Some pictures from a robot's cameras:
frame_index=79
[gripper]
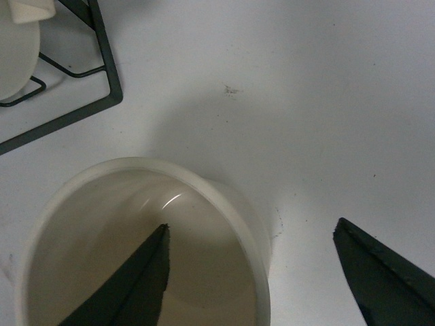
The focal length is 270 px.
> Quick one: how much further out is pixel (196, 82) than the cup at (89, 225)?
0.063 meters
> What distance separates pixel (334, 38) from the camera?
0.169 meters
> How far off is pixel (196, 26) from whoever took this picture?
0.191 meters
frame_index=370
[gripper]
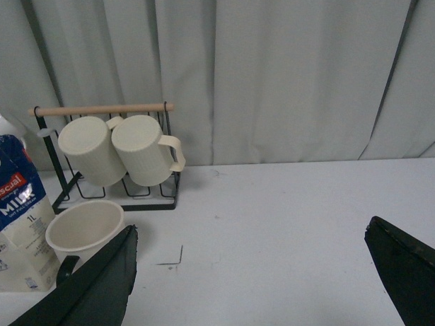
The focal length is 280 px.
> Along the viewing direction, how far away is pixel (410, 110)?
0.559 meters
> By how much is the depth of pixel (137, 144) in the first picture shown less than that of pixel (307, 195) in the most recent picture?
0.346 meters
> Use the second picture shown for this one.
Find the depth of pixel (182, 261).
0.410 meters
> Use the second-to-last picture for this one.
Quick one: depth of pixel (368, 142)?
0.160 meters
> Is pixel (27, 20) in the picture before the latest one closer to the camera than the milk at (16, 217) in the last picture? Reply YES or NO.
YES
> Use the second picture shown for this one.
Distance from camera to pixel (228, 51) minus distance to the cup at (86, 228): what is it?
0.080 meters
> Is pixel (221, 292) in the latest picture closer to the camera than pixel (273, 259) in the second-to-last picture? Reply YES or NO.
NO
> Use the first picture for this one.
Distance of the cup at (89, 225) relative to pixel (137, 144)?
0.081 meters
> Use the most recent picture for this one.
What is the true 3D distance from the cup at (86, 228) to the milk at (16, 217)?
0.099 meters
